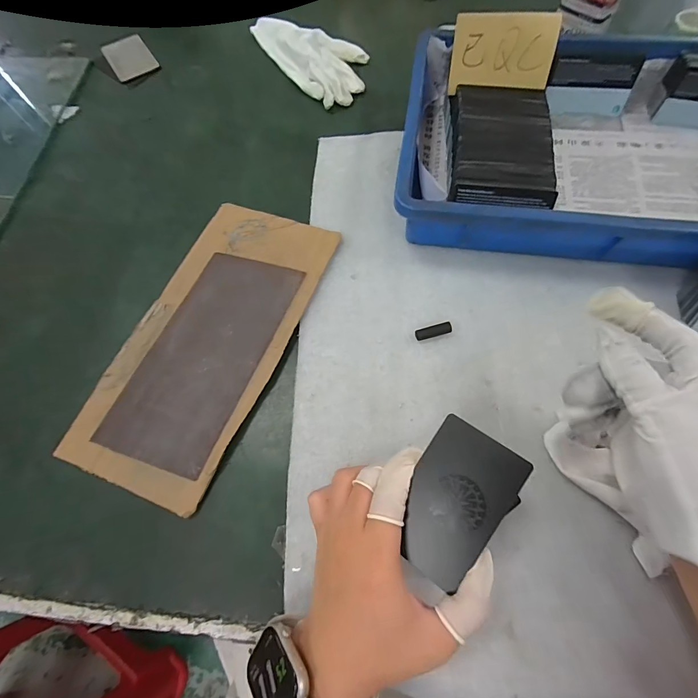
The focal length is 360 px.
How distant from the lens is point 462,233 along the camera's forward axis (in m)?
0.32

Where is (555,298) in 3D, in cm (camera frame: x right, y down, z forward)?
(18.5, -4.5, 32.7)

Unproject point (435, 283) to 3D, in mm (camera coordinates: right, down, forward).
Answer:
(82, -61, 342)

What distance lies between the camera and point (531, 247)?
31.6 cm

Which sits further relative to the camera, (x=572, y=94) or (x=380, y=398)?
(x=572, y=94)

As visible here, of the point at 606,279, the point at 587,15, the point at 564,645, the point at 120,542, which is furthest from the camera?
the point at 587,15

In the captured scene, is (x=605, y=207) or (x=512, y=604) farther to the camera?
(x=605, y=207)

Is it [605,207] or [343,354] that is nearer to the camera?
[343,354]

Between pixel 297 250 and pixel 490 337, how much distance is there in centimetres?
19.9

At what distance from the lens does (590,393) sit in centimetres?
21.5

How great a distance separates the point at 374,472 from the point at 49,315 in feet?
1.14

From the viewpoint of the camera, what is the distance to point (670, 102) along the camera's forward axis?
1.232ft

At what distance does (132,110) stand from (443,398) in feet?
1.65

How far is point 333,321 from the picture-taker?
330mm

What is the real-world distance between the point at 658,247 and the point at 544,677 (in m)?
0.33

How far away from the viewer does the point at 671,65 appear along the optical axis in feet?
1.21

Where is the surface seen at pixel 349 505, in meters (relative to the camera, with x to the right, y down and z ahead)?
(0.001, 0.094, 0.219)

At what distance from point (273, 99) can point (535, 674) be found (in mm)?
601

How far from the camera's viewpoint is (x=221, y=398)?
0.31 meters

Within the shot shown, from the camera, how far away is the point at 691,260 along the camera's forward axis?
30.9cm

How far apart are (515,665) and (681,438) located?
170 mm

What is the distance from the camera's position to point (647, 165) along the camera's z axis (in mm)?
369

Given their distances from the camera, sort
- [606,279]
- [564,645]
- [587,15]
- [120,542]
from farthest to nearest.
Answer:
[587,15] > [606,279] > [120,542] > [564,645]
